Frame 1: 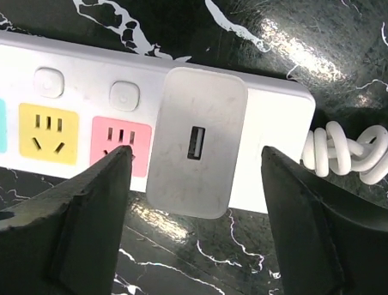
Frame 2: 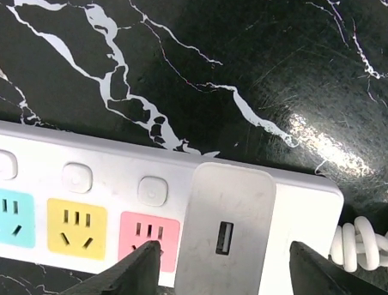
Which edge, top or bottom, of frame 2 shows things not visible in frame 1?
top
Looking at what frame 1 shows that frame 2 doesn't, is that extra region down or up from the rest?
down
